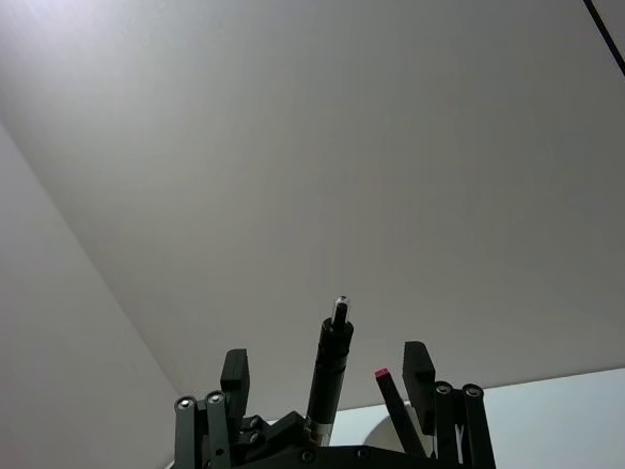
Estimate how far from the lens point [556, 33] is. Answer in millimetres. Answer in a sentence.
Point [556, 33] lies at roughly 343 millimetres from the camera.
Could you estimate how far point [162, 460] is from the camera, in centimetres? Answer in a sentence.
From the viewpoint of this photo, point [162, 460] is 84.7 centimetres away.
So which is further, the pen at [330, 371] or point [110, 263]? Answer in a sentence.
Looking at the pen at [330, 371] and point [110, 263], the one further back is point [110, 263].
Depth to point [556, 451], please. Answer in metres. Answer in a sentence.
The camera sees point [556, 451] at a depth of 0.374 metres.
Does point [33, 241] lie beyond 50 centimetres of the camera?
Yes
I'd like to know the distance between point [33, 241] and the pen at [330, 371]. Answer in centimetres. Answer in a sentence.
The vector from point [33, 241] to the pen at [330, 371] has a length of 87.1 centimetres.
